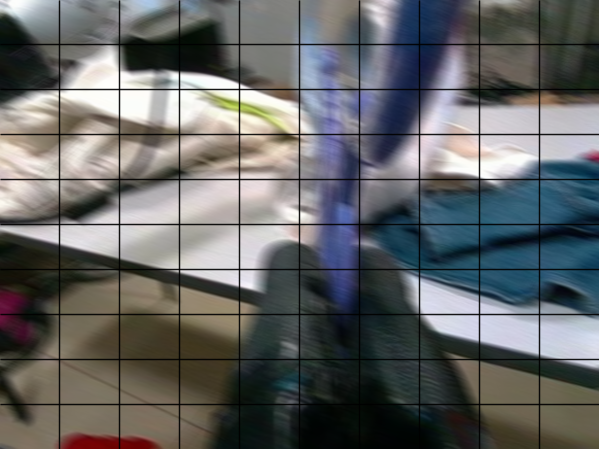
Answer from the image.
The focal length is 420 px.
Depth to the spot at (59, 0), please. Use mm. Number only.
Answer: 231
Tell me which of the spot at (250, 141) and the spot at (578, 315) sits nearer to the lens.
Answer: spot at (578, 315)
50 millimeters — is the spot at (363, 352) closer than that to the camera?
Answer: no
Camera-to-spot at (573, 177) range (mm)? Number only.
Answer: 376
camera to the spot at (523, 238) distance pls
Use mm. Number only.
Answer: 345
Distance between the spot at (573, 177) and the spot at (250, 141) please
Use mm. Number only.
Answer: 467
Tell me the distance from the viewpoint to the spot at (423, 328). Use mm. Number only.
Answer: 68
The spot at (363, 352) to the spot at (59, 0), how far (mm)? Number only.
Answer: 267
